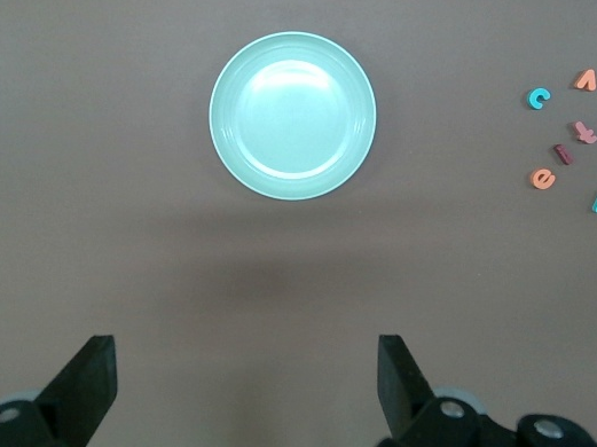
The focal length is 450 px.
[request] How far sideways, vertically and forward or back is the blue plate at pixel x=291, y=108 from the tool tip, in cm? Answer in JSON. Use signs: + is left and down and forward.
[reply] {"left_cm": -2.8, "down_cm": -11.2, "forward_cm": 38.9}
